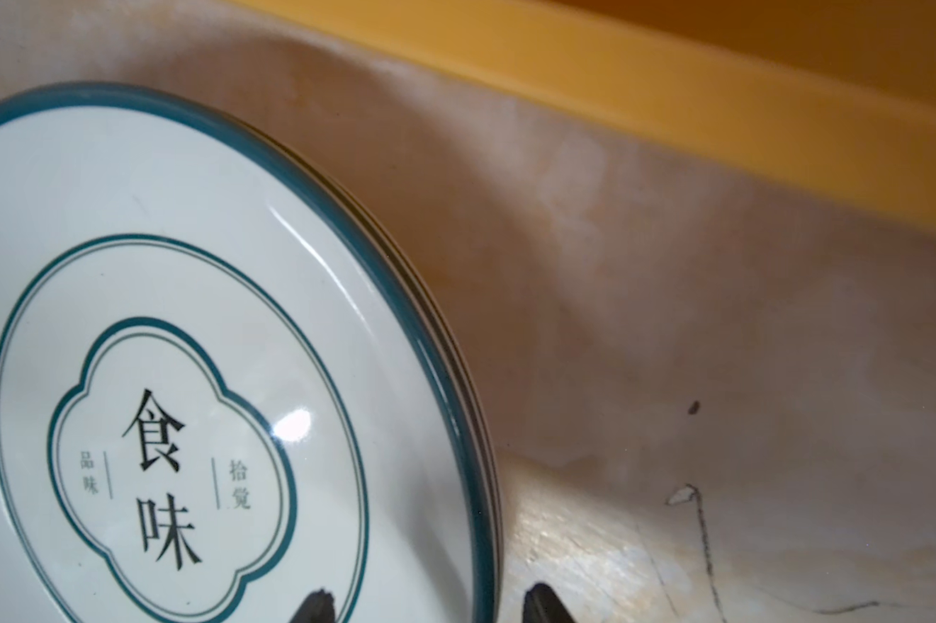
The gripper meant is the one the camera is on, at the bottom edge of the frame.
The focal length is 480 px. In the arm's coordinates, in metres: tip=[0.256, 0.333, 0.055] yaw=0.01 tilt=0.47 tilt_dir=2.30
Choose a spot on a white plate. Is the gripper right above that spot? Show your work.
White plate: pixel (165, 396)
Where the gripper would land: (439, 577)
Error right in the image: about -0.084 m
Error up in the image: about 0.031 m
Image right, in the arm's axes = (cos(yaw), sin(yaw)) = (cos(0.01), sin(0.01)) = (1.000, 0.010)
Image up, in the arm's axes = (-sin(yaw), cos(yaw)) = (-0.010, 1.000)
Move = error right * image right + error up * image up = -0.084 * (1.000, 0.010) + 0.031 * (-0.010, 1.000) = (-0.084, 0.030) m
Goal = tip + move = (0.256, 0.333) + (-0.084, 0.030) = (0.172, 0.363) m
Distance to move = sqrt((-0.084)^2 + 0.030^2) = 0.089 m
Lined up (within 0.02 m)? 0.089 >= 0.02, so no
